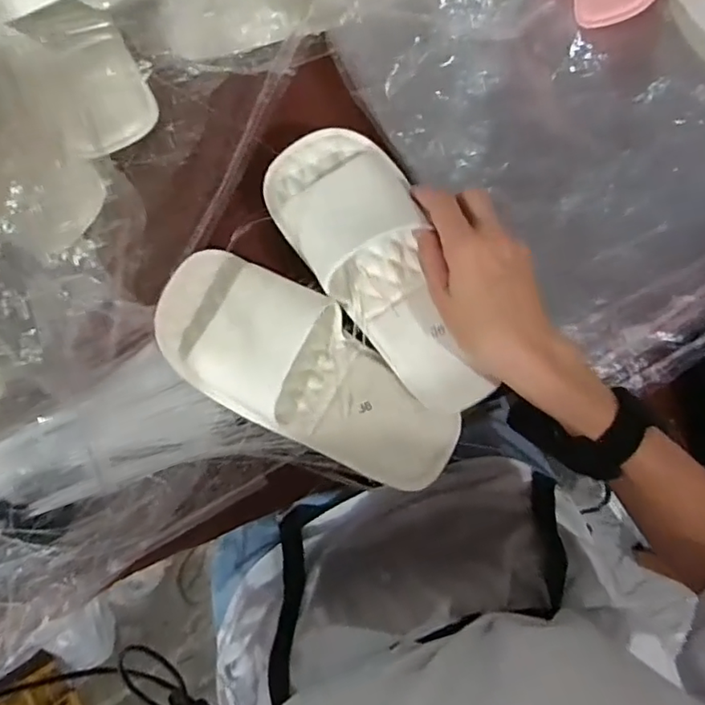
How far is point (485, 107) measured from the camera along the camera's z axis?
480 millimetres

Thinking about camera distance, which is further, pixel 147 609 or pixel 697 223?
pixel 147 609

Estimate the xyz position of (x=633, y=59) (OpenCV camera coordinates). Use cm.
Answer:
(24.2, -25.2, 48.0)

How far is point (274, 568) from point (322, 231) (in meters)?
0.375

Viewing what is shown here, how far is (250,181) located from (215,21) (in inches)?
6.12

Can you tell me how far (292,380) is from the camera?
43.1 cm

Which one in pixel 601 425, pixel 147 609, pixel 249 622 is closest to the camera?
pixel 601 425

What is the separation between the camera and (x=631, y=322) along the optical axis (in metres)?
0.441

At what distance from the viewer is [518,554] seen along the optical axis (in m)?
0.504

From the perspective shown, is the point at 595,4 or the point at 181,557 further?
the point at 181,557

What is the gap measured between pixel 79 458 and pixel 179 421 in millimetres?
70

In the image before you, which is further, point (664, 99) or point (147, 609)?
point (147, 609)

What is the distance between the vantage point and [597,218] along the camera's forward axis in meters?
0.468

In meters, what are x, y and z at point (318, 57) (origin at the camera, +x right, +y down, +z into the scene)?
(-0.029, -0.249, 0.476)

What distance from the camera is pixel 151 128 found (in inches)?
18.74

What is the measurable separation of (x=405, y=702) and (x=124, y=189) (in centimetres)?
40.3

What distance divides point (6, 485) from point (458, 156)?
1.353 feet

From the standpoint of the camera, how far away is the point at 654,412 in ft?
2.472

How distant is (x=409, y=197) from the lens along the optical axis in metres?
0.415

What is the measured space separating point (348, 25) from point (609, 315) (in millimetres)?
313

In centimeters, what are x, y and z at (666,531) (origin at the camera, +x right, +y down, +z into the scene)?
(20.1, 11.4, 37.8)

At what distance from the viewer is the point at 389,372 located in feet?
1.408

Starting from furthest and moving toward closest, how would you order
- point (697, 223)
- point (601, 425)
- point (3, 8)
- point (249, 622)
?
1. point (249, 622)
2. point (697, 223)
3. point (3, 8)
4. point (601, 425)
